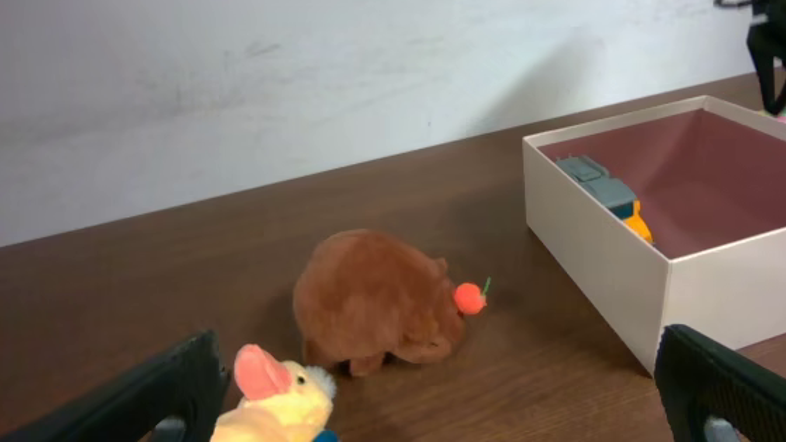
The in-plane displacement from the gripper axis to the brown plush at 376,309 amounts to 42 millimeters left and 119 millimeters down.
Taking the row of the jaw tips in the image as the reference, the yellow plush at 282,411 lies below it.
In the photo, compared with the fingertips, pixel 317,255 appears higher.
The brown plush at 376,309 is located 197 millimeters from the end effector's fingertips.
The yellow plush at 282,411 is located 189 millimeters from the end effector's fingertips.
